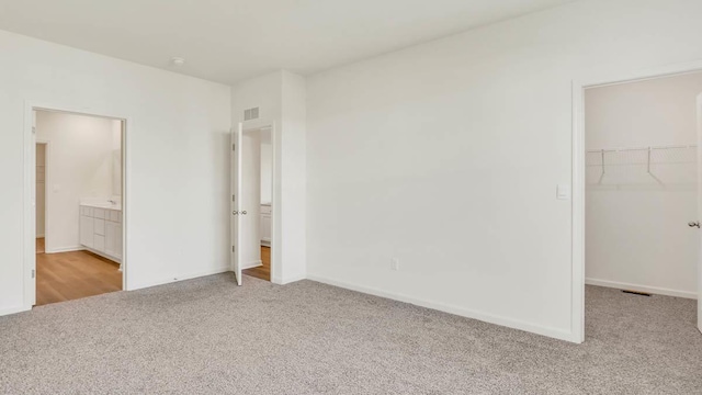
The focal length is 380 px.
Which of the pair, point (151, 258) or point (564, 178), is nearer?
point (564, 178)

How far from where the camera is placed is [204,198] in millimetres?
5141

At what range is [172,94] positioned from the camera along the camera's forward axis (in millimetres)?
4762

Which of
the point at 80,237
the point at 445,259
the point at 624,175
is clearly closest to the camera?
the point at 445,259

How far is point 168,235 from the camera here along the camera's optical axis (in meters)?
4.77

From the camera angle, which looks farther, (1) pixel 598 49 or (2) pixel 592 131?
(2) pixel 592 131

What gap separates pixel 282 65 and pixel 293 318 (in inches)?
114

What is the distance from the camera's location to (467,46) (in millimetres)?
3498

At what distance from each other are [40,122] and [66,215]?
1.71 metres

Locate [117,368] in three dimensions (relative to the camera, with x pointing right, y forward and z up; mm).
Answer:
(-1540, 2482, -1127)

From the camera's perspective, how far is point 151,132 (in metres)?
4.58

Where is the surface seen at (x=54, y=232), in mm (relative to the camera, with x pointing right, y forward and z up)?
(-5359, 6785, -624)

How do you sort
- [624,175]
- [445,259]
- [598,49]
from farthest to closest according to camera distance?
[624,175], [445,259], [598,49]

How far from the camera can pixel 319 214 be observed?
4773 millimetres

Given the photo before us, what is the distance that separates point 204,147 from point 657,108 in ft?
18.2

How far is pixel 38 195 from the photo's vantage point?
27.1ft

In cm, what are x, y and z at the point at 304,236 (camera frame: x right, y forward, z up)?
(-61, 491, -51)

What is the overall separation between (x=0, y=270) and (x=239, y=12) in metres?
3.28

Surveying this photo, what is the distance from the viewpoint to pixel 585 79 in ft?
9.43

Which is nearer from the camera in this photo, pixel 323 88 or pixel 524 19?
pixel 524 19

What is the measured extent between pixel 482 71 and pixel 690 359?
2.67 m

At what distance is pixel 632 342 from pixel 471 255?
1.34 metres

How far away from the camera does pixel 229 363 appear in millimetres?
2555
